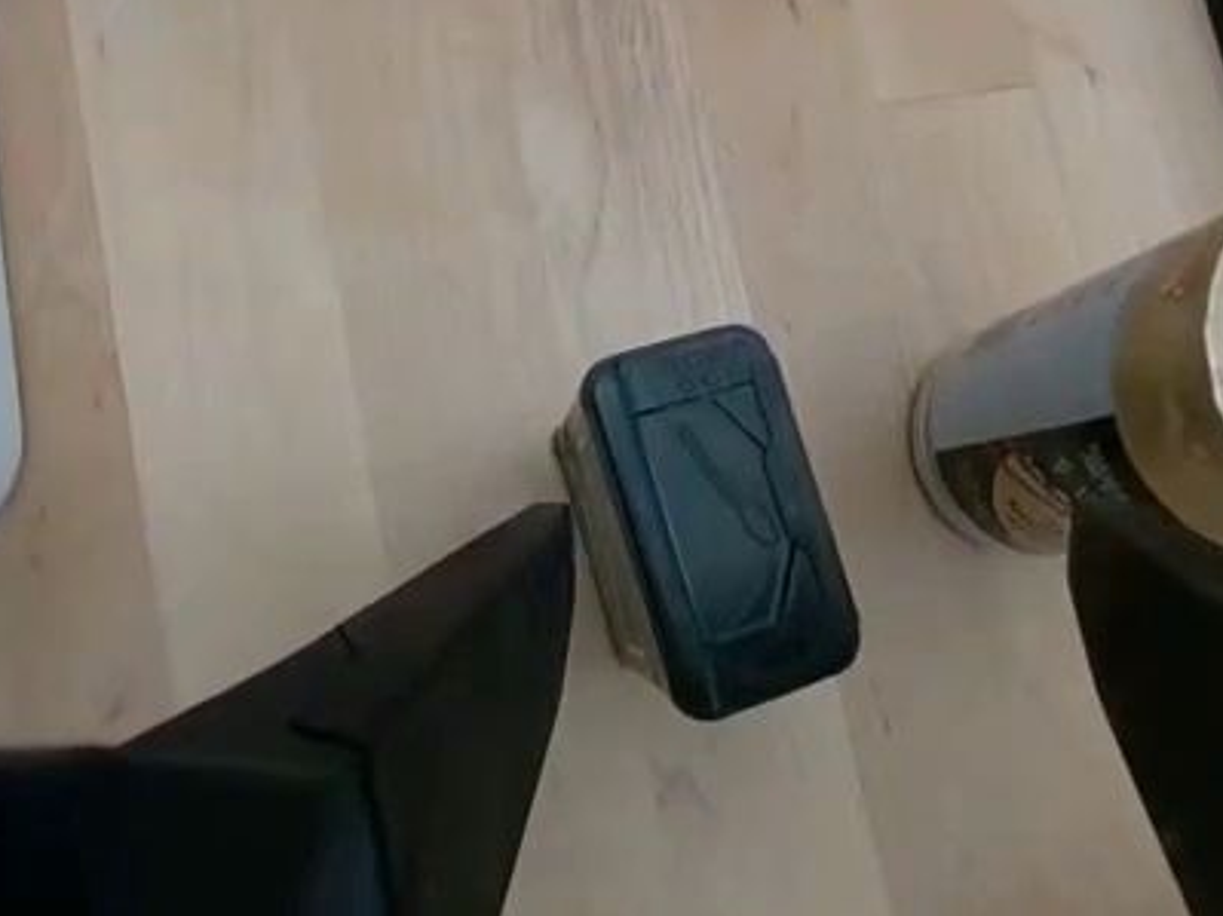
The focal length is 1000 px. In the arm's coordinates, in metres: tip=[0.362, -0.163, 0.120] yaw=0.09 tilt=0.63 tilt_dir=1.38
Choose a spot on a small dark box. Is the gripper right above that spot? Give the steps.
Small dark box: pixel (700, 513)
Spot straight below the gripper: (729, 566)
Gap right in the picture ≈ -0.004 m
Gap up in the picture ≈ 0.007 m
Picture right, in the arm's axes = (cos(yaw), sin(yaw)) = (cos(0.09), sin(0.09)) = (0.996, 0.090)
Picture up, in the arm's axes = (-sin(yaw), cos(yaw)) = (-0.090, 0.996)
Move = gap right × picture right + gap up × picture up = -0.004 × (0.996, 0.090) + 0.007 × (-0.090, 0.996) = (-0.005, 0.007) m
Target = tip + move = (0.362, -0.163) + (-0.005, 0.007) = (0.357, -0.156) m
Distance to move = √((-0.005)² + 0.007²) = 0.009 m
Lined up (within 0.02 m)? 0.009 < 0.02, so yes
